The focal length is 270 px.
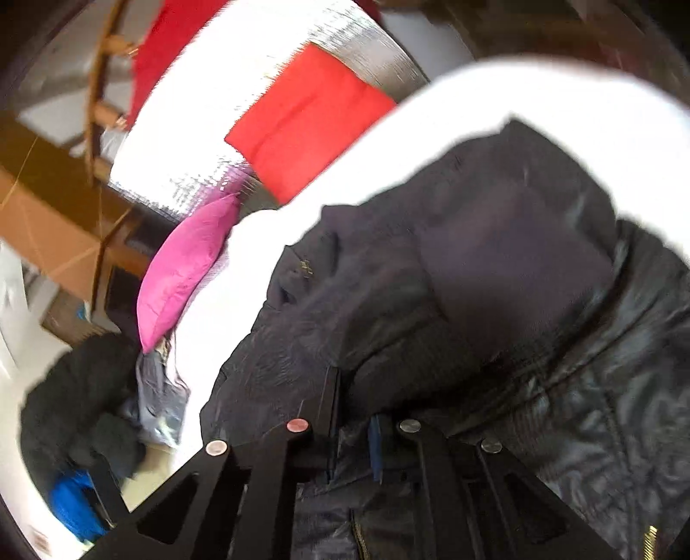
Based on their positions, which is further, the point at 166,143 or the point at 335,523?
the point at 166,143

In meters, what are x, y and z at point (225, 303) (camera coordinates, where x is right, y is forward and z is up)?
(-0.250, 0.501, -0.004)

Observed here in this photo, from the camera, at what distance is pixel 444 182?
193 mm

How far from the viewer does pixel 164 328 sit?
0.552m

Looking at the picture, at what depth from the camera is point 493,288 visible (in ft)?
0.417

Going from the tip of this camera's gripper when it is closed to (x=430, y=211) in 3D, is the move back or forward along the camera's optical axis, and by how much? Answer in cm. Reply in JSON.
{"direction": "forward", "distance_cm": 6.5}

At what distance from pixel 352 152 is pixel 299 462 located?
508mm

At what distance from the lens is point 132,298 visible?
728mm

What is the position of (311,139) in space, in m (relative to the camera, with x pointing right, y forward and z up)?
(-0.088, 0.547, 0.388)

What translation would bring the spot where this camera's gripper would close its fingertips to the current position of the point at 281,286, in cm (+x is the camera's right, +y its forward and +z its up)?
(-8.7, 20.5, 5.5)

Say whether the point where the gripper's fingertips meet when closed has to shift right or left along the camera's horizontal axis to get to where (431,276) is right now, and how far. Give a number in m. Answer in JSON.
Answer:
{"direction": "right", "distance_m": 0.053}

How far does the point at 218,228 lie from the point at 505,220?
58.2cm

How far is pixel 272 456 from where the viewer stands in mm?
61

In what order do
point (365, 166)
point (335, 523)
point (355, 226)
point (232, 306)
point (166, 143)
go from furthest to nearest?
point (166, 143) → point (232, 306) → point (365, 166) → point (355, 226) → point (335, 523)

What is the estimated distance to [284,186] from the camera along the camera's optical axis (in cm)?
60.0

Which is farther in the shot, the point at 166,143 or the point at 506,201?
the point at 166,143

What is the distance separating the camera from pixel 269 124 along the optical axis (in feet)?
1.899

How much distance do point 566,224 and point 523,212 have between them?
0.094ft

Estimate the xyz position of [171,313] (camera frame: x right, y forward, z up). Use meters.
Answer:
(-0.420, 0.528, -0.030)

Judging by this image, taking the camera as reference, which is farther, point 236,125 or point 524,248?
point 236,125

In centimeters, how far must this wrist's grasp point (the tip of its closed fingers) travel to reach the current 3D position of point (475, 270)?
9.1

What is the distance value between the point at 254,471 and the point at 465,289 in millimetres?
137

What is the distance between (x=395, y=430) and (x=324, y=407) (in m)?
0.026

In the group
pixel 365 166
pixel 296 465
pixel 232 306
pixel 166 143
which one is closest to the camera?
pixel 296 465

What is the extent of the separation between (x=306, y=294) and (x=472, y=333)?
0.623 feet

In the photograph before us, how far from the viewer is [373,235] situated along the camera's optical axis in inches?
9.45

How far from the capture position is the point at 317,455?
6.8 centimetres
